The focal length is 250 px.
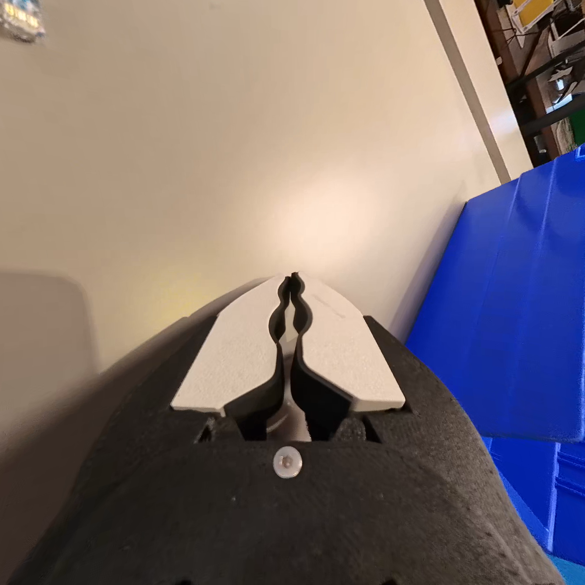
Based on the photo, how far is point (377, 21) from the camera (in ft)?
0.760

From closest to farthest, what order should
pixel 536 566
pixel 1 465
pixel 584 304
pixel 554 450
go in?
pixel 536 566, pixel 1 465, pixel 584 304, pixel 554 450

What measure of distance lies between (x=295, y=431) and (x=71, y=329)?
4.84 inches

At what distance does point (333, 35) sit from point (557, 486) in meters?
0.435

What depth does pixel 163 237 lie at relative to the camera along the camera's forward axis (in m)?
0.117

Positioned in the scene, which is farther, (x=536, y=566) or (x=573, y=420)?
(x=573, y=420)

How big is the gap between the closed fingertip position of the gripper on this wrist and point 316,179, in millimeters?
80

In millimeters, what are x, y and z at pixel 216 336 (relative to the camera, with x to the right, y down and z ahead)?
(-26, 15, 86)

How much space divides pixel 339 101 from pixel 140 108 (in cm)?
14.8

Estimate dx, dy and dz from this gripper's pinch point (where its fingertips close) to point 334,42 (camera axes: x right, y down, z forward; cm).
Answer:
(3.5, -19.1, 5.2)

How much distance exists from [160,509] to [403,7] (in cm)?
42.8

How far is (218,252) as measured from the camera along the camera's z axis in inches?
5.15

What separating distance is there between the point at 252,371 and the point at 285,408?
84 mm

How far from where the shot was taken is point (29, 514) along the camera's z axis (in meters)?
0.086

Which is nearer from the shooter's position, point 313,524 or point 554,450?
point 313,524

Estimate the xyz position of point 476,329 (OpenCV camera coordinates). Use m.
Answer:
(0.126, 0.025, 0.169)

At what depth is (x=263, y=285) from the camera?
114mm

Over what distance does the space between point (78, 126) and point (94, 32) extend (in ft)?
0.153

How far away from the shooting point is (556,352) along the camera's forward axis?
4.89 inches

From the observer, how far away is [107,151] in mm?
108

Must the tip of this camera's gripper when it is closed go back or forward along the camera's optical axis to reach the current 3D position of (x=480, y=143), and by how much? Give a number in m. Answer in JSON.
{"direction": "forward", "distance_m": 0.200}

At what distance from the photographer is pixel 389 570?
0.123 ft

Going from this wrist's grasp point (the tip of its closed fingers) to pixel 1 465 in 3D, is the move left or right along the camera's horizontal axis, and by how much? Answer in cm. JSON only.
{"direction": "left", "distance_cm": 9.8}

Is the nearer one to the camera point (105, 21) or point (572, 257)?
point (105, 21)

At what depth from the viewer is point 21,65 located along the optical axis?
9.5 cm

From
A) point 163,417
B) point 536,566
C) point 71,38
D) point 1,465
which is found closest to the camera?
point 536,566

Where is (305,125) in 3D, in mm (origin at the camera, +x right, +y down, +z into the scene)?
(9, -117, 172)
